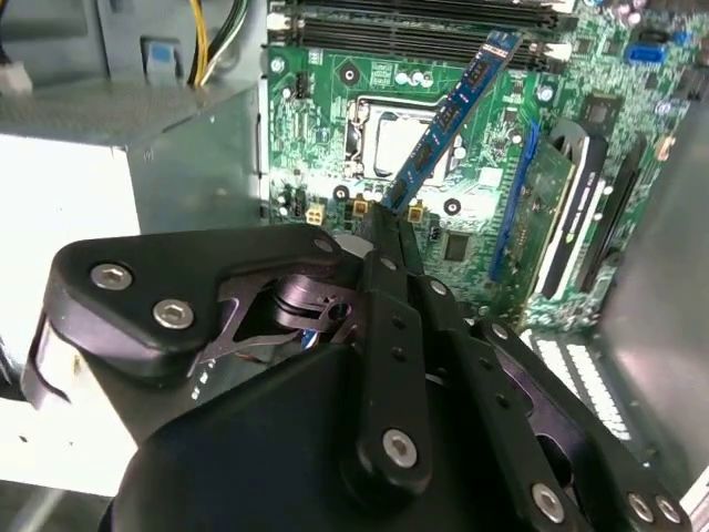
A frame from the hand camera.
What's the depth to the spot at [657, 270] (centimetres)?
25.9
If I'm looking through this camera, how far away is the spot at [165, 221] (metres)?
0.180
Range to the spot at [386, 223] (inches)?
6.2
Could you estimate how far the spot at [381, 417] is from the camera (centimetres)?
6.9
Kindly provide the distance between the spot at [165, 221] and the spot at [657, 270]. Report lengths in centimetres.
27.2
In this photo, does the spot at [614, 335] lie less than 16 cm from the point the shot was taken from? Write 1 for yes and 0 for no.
0
